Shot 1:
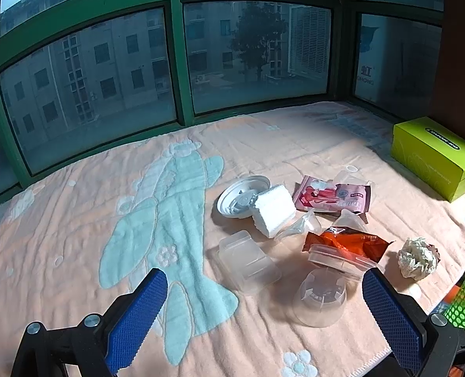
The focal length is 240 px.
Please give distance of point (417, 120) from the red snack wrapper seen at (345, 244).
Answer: 45.6 centimeters.
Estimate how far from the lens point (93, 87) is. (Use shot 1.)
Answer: 57.9 centimeters.
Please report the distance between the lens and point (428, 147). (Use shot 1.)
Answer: 36.4 centimeters.
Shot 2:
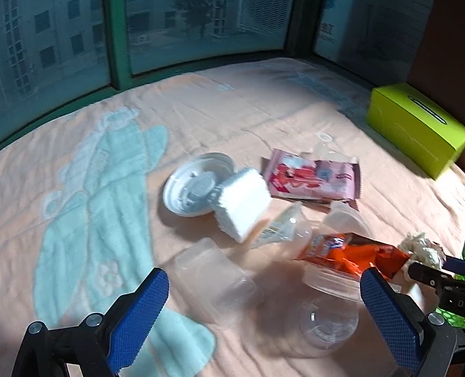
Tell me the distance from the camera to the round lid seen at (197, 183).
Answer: 30.0 centimeters.
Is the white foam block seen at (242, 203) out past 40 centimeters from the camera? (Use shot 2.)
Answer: Nope.
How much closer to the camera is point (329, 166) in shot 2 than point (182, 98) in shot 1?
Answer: 38.1 centimeters.
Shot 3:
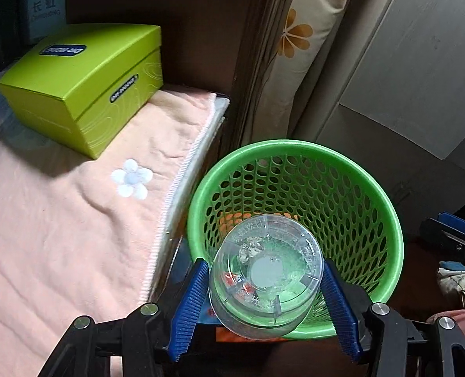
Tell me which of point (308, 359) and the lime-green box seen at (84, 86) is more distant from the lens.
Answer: Point (308, 359).
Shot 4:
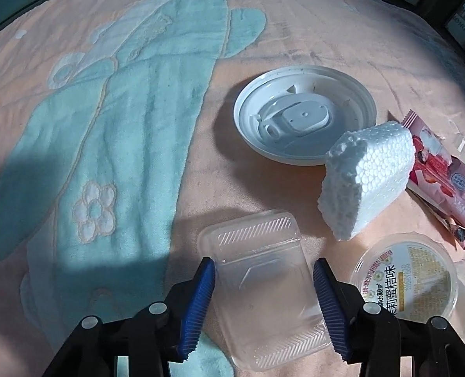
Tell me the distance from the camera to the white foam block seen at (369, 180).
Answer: 9.7 centimeters.
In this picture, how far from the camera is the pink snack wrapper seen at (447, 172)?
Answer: 15.5 centimeters.
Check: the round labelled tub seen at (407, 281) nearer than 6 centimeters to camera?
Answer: Nope.
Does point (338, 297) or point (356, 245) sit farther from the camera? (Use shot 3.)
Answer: Point (356, 245).
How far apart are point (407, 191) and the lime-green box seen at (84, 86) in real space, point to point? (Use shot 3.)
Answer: 85.9 centimeters.
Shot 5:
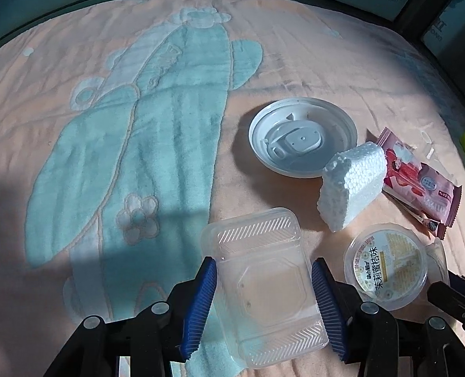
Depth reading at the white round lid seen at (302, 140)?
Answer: 20.4 centimeters.
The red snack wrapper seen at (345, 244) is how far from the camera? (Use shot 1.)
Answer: 23.3 centimeters.
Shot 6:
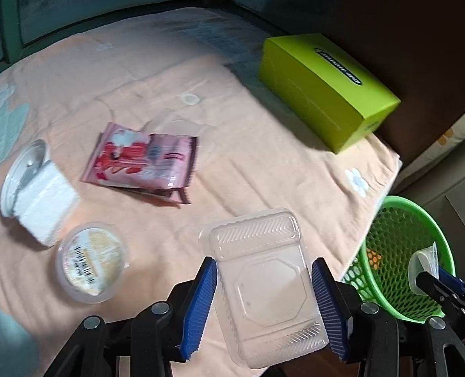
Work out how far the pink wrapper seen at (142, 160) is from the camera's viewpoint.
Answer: 24.4 centimeters.
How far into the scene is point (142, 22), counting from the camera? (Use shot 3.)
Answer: 24.2 centimeters.
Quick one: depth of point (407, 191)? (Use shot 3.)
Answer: 64.3 centimeters.
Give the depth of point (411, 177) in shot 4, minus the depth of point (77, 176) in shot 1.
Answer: -41.1 centimeters.
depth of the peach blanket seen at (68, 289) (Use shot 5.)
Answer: 14.1 centimeters.
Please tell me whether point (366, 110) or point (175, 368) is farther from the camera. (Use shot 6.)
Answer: Point (366, 110).
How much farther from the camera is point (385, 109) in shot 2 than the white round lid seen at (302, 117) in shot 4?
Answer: 23.8 centimeters.
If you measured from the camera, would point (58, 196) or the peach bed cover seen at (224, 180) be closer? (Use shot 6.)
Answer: Point (58, 196).
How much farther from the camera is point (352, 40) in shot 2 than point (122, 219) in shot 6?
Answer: 56.9 centimeters.
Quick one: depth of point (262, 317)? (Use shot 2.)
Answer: 20.0 centimeters.
